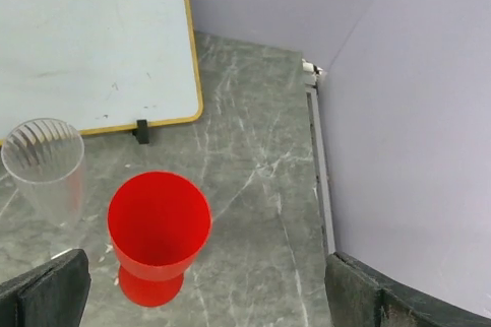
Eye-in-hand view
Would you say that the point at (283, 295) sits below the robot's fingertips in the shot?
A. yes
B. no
A.
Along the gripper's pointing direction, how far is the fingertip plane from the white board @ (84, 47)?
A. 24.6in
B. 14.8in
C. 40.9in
B.
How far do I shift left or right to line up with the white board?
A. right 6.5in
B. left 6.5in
B.
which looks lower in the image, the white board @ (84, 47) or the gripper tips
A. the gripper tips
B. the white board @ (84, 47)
A.
